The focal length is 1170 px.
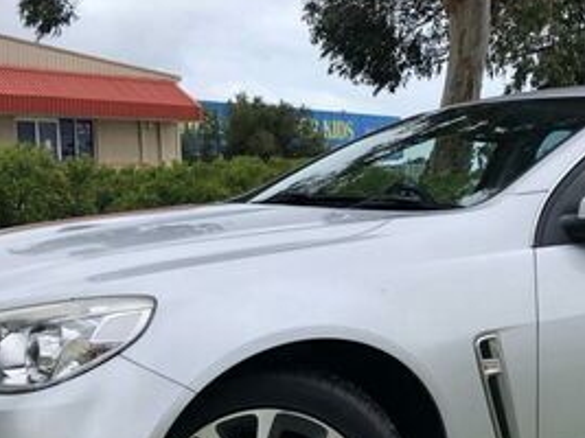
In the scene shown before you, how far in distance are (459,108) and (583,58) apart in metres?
9.83

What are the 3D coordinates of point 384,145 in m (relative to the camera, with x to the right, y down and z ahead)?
(0.35, -0.28, 4.45)

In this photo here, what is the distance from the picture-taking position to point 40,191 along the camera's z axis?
9.31 meters

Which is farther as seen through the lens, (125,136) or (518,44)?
(125,136)

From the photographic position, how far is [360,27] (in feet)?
60.6

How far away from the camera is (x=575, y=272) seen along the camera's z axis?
334 centimetres

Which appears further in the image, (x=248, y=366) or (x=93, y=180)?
(x=93, y=180)

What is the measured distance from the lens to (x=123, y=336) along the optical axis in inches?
113

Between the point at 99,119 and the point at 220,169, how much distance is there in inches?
1116

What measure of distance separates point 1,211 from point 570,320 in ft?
21.3

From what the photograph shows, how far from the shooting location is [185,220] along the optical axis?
147 inches

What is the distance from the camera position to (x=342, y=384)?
3.07m

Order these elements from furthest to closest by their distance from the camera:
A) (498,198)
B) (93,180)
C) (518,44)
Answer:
(518,44) → (93,180) → (498,198)

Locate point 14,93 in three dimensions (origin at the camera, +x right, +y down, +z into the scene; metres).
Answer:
(-8.06, -3.65, 36.06)

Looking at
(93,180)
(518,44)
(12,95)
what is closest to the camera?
(93,180)

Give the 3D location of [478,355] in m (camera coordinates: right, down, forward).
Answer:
(0.51, 0.38, 3.17)

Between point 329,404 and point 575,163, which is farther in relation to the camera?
point 575,163

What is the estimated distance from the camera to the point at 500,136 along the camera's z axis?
3940 mm

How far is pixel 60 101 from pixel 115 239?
3455 centimetres

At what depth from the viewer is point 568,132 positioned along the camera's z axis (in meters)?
3.71

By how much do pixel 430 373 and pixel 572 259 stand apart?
0.60 meters

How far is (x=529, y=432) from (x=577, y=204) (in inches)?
28.4

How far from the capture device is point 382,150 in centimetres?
439
